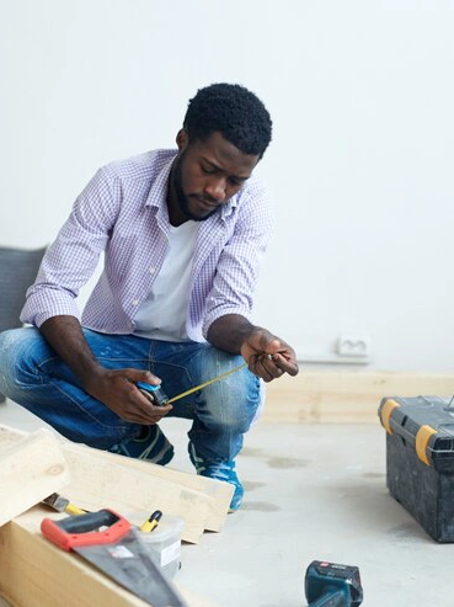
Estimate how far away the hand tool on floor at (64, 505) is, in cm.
183.5
